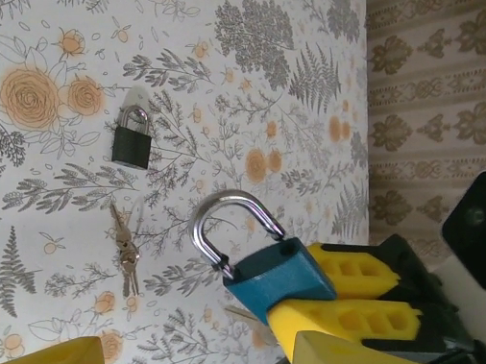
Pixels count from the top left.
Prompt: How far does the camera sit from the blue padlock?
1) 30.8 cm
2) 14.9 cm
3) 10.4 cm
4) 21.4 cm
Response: 2

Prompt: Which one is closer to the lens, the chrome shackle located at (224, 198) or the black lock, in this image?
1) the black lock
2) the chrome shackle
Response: 2

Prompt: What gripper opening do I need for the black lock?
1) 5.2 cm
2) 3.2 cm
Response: 2

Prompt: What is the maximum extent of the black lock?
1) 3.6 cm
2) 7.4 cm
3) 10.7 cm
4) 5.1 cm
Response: 4

